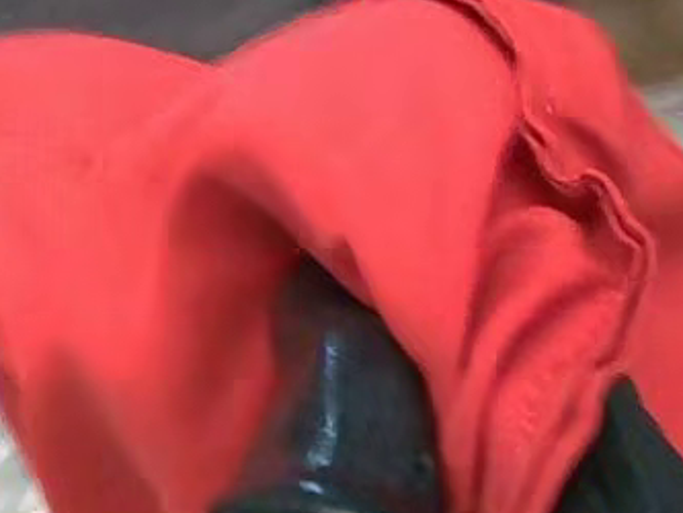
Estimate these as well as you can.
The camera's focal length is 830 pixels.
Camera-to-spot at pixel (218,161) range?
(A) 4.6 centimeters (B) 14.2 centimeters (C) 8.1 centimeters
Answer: (C) 8.1 centimeters
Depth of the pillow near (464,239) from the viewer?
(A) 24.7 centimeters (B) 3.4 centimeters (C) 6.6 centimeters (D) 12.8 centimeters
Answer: (C) 6.6 centimeters
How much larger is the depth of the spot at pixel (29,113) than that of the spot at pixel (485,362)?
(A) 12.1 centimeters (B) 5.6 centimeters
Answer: (A) 12.1 centimeters
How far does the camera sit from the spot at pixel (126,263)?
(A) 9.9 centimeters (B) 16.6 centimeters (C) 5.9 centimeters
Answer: (A) 9.9 centimeters
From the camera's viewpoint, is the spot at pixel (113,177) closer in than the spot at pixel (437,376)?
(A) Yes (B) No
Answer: (B) No
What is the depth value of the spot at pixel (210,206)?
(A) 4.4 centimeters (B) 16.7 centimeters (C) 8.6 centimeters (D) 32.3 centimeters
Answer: (C) 8.6 centimeters
